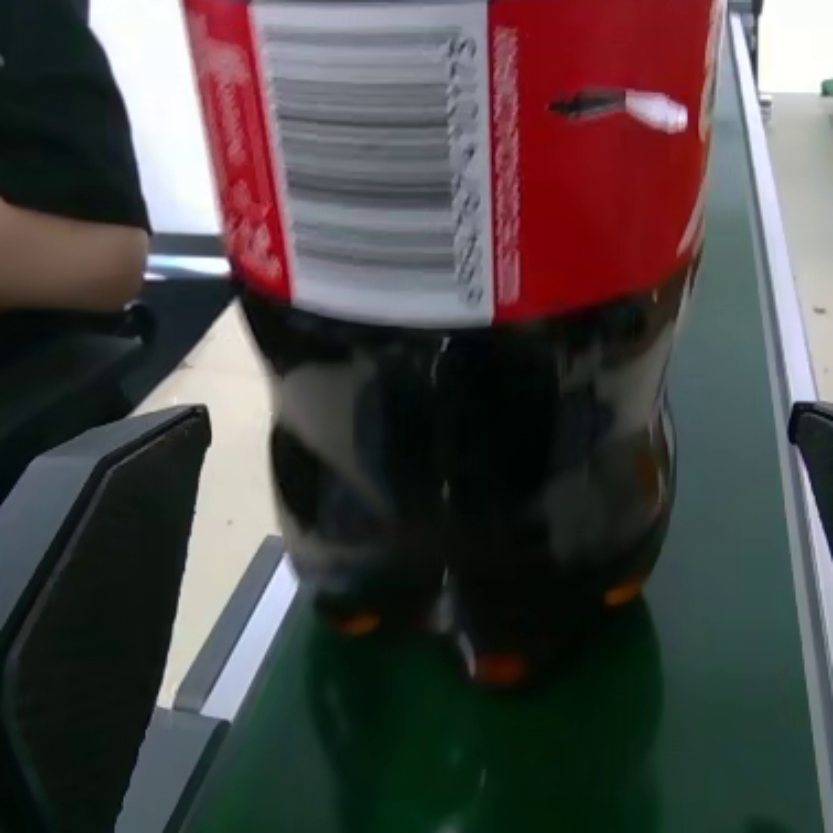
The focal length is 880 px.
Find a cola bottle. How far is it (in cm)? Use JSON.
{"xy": [455, 12], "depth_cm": 8.2}
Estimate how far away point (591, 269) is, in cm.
9.8
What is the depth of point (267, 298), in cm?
10.8
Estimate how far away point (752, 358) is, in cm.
19.6
